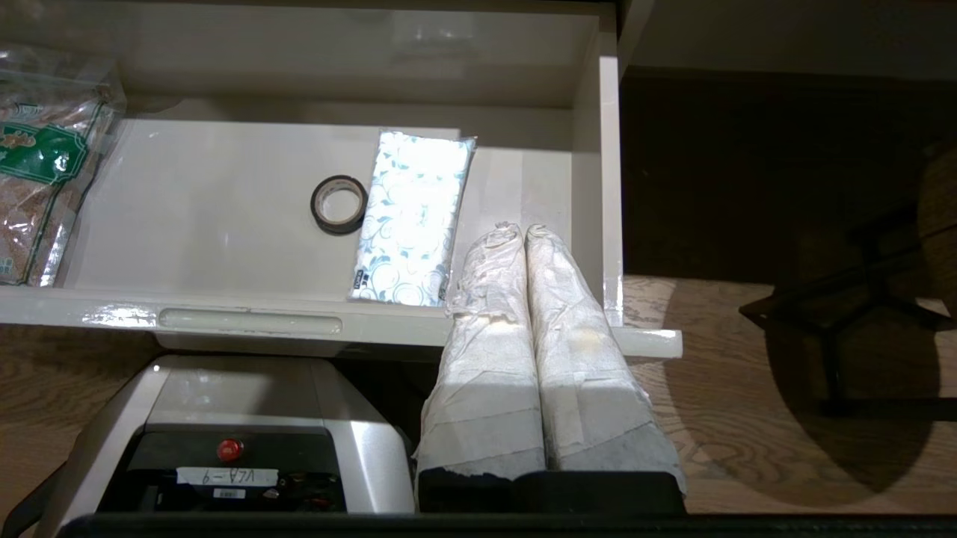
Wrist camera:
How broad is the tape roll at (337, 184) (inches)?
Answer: The tape roll at (337, 184): about 2.5 in.
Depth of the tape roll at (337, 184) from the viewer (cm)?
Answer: Maybe 55.1 cm.
